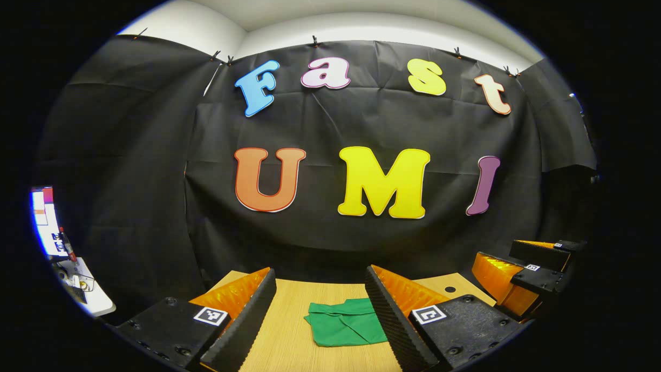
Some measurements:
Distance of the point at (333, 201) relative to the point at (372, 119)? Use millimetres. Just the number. 362
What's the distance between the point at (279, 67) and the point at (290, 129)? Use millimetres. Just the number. 374
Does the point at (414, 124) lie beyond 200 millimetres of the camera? yes
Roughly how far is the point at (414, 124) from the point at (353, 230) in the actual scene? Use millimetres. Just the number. 495
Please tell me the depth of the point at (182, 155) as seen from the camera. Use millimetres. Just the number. 537
